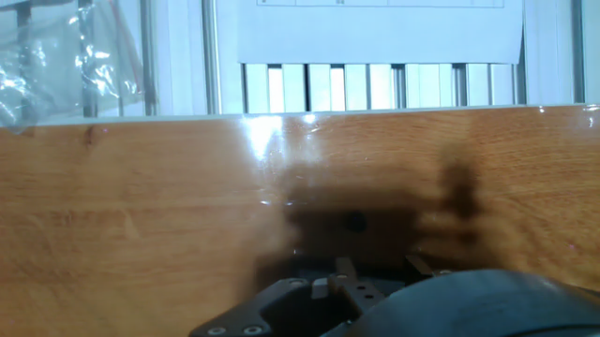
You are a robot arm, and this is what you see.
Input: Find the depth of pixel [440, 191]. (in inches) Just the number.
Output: 12
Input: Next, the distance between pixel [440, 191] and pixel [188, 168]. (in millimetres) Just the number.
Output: 186
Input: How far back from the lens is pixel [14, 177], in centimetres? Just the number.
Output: 31
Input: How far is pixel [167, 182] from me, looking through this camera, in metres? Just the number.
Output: 0.31
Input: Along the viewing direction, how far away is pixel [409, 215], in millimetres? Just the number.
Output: 315
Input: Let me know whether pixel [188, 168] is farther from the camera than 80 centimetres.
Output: no
